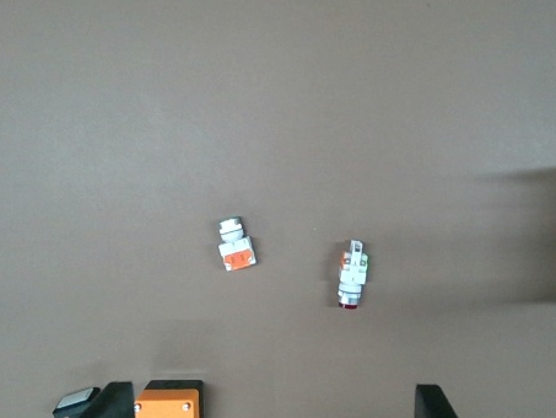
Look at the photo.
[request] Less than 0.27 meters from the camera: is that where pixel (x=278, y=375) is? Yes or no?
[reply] no
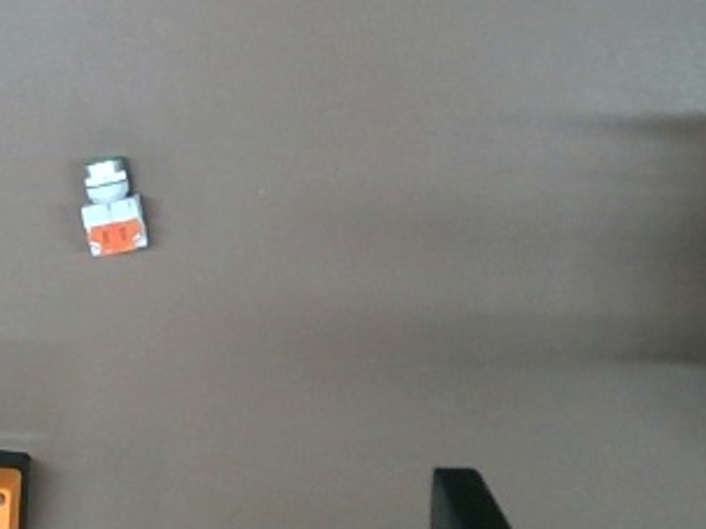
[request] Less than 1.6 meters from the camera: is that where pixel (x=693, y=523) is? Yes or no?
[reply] yes
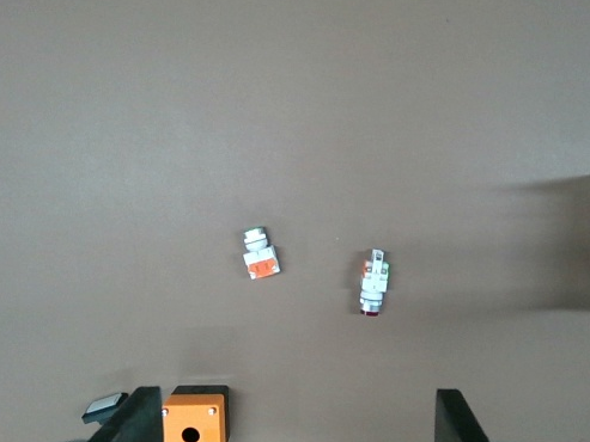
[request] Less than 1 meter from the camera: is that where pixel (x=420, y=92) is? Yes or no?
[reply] yes
